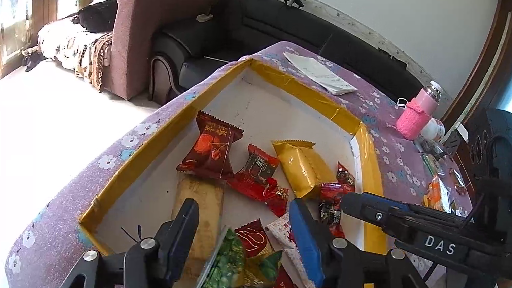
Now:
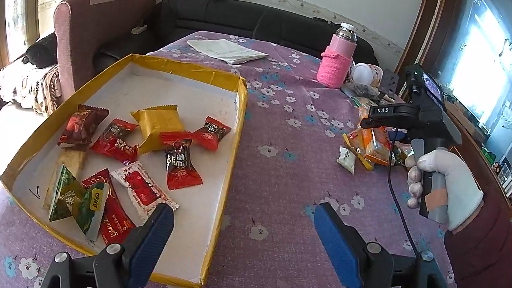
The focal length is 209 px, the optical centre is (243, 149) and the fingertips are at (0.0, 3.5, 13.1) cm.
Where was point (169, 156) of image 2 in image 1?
[324, 210]
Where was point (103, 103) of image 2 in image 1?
[229, 117]
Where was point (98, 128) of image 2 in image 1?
[230, 154]
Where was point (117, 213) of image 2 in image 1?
[285, 280]
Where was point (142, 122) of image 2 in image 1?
[288, 159]
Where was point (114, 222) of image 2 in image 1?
out of view
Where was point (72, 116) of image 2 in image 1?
[203, 132]
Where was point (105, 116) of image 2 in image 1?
[238, 138]
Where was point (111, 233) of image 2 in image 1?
out of view
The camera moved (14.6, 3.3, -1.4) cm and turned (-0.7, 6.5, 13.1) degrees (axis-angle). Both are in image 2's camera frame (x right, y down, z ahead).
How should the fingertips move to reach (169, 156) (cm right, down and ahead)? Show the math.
In image 1: (324, 210)
Lens distortion: too large to triangulate
Estimated depth ≈ 20.6 cm
Right of the camera ≈ -7.7 cm
Down from the camera ≈ 0.7 cm
Offset = (right, down, depth) - fingertips = (-7.7, 0.7, 20.6) - (0.0, 3.5, 13.1) = (-7.7, -2.8, 7.5) cm
Between the fingers? no
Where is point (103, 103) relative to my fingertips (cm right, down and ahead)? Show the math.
In image 1: (229, 117)
Lens distortion: too large to triangulate
Estimated depth ≈ 24.9 cm
Right of the camera ≈ -20.5 cm
Down from the camera ≈ -6.7 cm
Offset = (right, down, depth) - fingertips = (-20.5, -6.7, 24.9) - (0.0, 3.5, 13.1) = (-20.5, -10.2, 11.8) cm
Between the fingers? no
